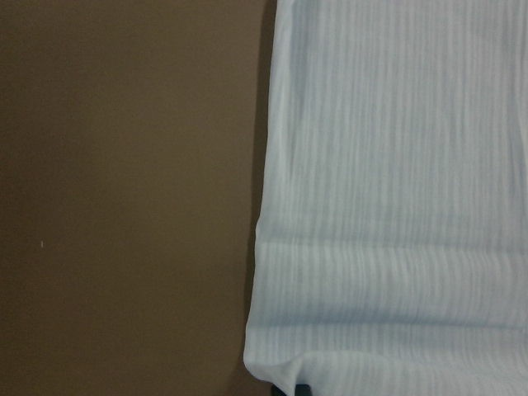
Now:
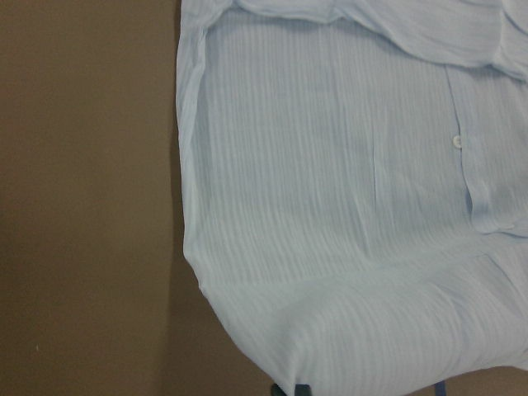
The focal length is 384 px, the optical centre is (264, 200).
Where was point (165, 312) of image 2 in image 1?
[218, 237]
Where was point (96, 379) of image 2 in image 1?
[110, 309]
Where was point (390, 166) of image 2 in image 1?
out of view
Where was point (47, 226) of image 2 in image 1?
[82, 87]
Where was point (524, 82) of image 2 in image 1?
out of view
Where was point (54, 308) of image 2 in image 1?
[72, 200]
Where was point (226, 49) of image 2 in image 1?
out of view
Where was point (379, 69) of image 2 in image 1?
out of view
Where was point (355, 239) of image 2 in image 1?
[512, 193]
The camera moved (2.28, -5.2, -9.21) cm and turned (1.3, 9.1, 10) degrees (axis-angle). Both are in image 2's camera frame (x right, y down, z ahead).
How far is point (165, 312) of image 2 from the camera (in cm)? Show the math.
Same point in image 1: (218, 237)
Lens distortion: small
Corrected for the turn = (218, 237) rotated by (-1.3, -9.1, -10) degrees = (163, 260)
Parallax in y = 260 - 312 = -52 px
Pixels from centre = 260 - 200 = 60 px
Depth = (focal length * move down - pixels from centre * move ahead) / parallax = (384 * (-5.2) - 60 * (-9.21)) / (-52) = (-1996.8 - (-552.6)) / (-52) = -1444.2 / (-52) = 27.8 cm
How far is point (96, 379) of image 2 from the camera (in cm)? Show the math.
Same point in image 1: (110, 309)
Lens distortion: small
Corrected for the turn = (110, 309) rotated by (-1.3, -9.1, -10) degrees = (57, 360)
Parallax in x = 57 - 96 = -39 px
Pixels from centre = 57 - 264 = -207 px
Depth = (focal length * move right - pixels from centre * move ahead) / parallax = (384 * 2.28 - (-207) * (-9.21)) / (-39) = (875.52 - 1906.47) / (-39) = -1030.95 / (-39) = 26.4 cm
